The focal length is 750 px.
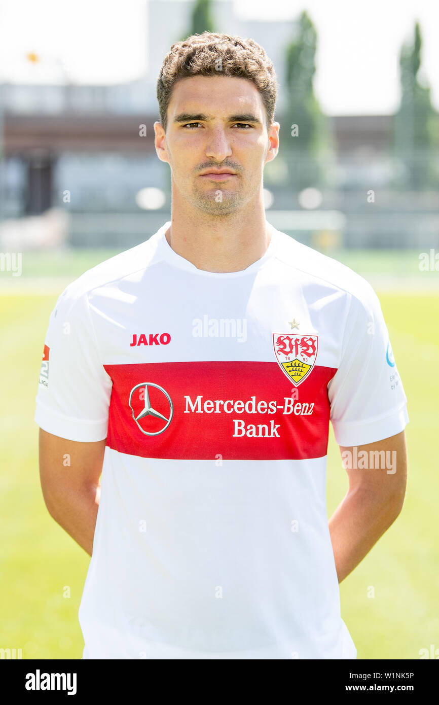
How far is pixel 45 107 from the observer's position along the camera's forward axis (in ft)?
154

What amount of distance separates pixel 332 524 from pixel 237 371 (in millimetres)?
637

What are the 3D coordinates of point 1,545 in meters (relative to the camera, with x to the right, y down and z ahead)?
(-1.61, 1.42, 5.50)

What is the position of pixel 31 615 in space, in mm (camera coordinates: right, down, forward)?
(-1118, 1565, 4438)

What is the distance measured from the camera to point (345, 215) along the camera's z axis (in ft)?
114

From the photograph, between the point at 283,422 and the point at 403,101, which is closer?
the point at 283,422

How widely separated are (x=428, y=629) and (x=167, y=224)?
10.4ft

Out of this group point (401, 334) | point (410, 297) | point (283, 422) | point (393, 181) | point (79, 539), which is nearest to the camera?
point (283, 422)

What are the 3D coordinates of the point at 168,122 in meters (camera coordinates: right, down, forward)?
(-0.14, -0.64, 2.10)

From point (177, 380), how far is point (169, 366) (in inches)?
1.6

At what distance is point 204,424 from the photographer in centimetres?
193

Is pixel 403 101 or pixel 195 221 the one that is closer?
pixel 195 221

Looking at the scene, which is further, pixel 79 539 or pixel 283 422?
pixel 79 539

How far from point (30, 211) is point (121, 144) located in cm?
643

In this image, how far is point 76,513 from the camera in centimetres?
225

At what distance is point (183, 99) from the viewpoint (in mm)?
2010

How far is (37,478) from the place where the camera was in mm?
7012

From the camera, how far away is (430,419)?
958 centimetres

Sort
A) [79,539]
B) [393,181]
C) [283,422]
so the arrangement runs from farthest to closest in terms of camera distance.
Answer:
[393,181] → [79,539] → [283,422]

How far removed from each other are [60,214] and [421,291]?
21878 mm

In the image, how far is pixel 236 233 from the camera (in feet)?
6.74

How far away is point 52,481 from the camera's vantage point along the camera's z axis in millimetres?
2219
